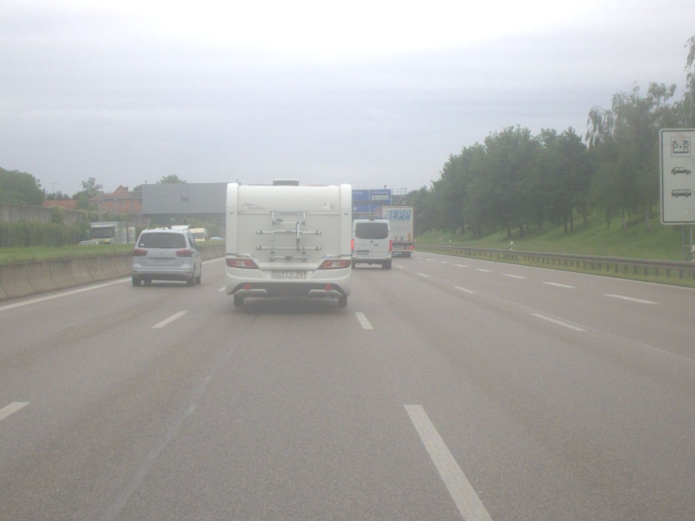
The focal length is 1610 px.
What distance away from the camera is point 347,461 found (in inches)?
431

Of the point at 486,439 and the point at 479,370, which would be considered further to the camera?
the point at 479,370

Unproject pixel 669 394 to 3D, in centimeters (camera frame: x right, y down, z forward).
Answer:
(315, 130, 1586)

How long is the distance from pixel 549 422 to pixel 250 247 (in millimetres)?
16968

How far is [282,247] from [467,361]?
10514mm

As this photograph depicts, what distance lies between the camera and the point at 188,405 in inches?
569

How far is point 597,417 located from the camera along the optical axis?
13.9 meters

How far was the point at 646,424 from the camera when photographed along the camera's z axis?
44.3 ft

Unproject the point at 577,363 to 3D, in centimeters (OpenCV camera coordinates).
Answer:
(278, 124, 1953)

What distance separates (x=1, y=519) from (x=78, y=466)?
2.04m

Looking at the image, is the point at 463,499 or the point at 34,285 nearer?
the point at 463,499

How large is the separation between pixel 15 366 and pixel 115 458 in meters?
7.47

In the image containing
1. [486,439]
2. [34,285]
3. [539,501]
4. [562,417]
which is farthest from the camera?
[34,285]

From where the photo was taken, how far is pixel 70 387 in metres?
15.9

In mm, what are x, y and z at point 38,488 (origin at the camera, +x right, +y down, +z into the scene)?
(-1848, 1353, 9629)

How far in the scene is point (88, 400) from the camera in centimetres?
1473

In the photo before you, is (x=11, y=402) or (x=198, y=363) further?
(x=198, y=363)

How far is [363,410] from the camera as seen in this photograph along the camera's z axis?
14.1m

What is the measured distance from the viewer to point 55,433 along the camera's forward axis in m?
12.2

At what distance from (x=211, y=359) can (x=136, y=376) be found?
2020 millimetres

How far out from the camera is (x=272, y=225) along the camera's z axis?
98.6ft

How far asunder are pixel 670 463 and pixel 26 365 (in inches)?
364

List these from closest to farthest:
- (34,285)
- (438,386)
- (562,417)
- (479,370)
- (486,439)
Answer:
(486,439) → (562,417) → (438,386) → (479,370) → (34,285)
